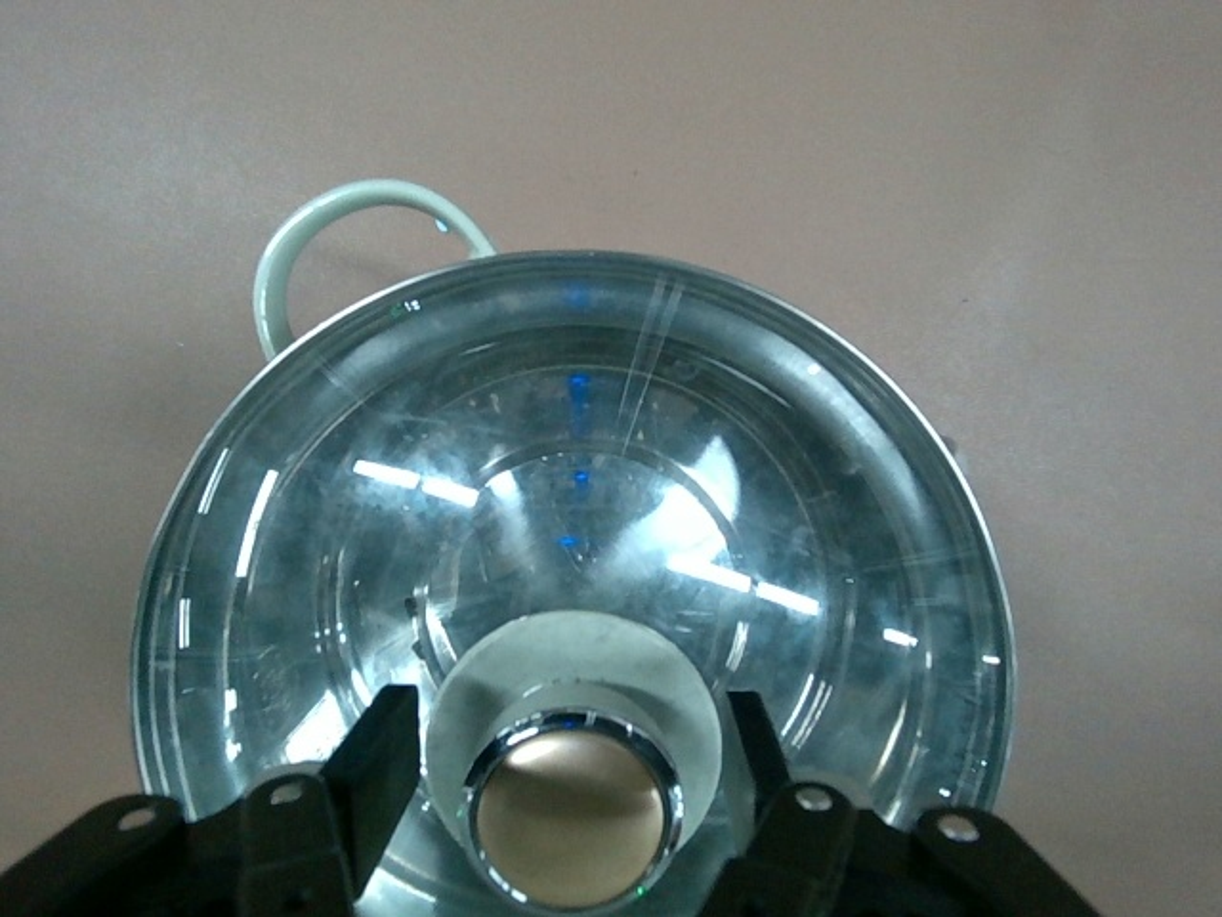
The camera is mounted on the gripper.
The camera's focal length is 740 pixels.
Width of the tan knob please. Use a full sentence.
The width across the tan knob works out to 1.5 in.
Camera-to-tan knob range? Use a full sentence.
The camera's distance to the tan knob comes out to 5.8 in.
